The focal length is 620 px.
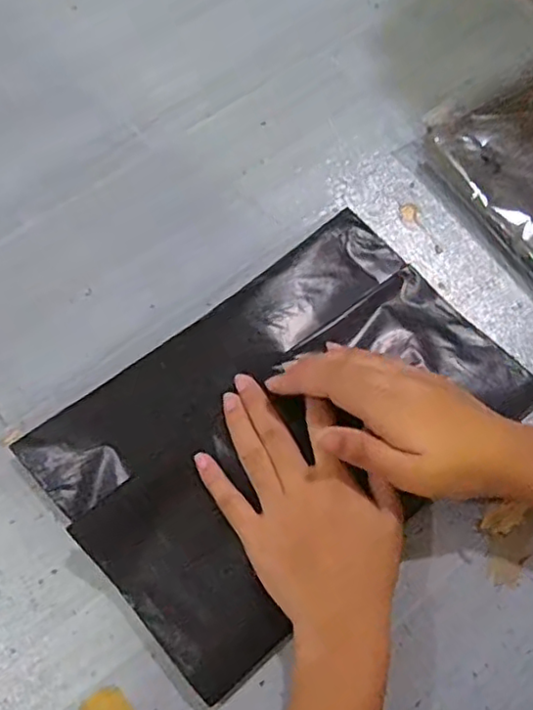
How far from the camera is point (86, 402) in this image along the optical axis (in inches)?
16.38

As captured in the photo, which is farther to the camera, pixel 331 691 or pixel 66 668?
pixel 66 668

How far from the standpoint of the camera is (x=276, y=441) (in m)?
0.37

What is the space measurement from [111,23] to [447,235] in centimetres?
33.6

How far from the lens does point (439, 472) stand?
0.33 m

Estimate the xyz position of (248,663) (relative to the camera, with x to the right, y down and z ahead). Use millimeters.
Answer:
(-9, 173, 344)

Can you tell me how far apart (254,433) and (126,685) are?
15.5 cm

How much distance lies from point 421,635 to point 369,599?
0.166 feet

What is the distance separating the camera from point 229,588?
35.9 cm

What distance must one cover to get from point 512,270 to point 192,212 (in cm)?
23.6

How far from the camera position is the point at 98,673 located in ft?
1.17

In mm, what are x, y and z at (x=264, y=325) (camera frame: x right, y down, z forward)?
(1, -19, 420)

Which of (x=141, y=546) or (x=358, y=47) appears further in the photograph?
(x=358, y=47)

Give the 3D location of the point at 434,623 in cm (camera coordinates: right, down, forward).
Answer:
(9.8, 15.7, 34.5)

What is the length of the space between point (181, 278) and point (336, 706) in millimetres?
293

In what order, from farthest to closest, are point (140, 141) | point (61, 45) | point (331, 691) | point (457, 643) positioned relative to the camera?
1. point (61, 45)
2. point (140, 141)
3. point (457, 643)
4. point (331, 691)

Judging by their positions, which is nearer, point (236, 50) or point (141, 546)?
point (141, 546)

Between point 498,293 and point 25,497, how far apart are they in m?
0.34

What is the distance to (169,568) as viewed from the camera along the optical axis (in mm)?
362

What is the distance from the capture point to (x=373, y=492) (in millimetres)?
351

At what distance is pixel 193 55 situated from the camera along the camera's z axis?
0.55 metres

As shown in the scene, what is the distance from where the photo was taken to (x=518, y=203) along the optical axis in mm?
441

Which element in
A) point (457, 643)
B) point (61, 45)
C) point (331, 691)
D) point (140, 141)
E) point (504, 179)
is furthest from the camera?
point (61, 45)
